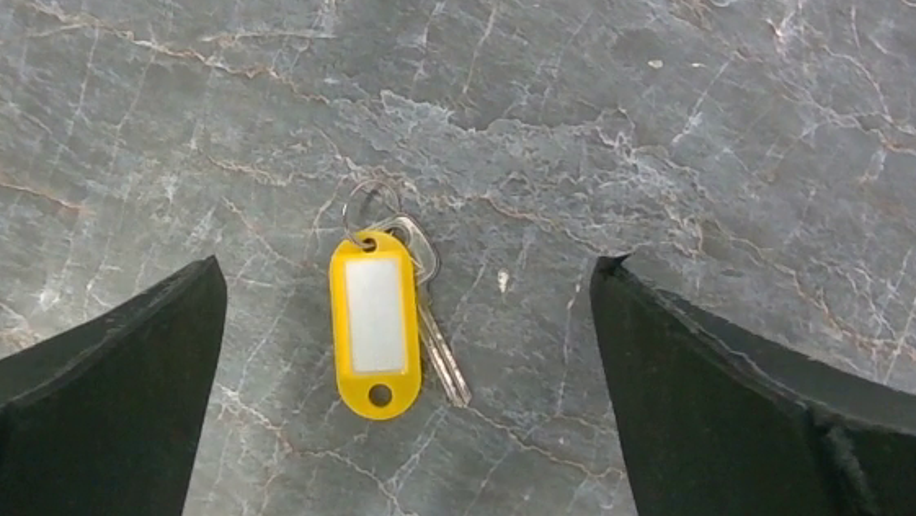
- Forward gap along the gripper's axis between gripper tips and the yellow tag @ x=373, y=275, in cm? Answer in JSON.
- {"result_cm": 2}
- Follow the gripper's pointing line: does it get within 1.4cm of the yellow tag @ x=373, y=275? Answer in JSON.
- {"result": false}
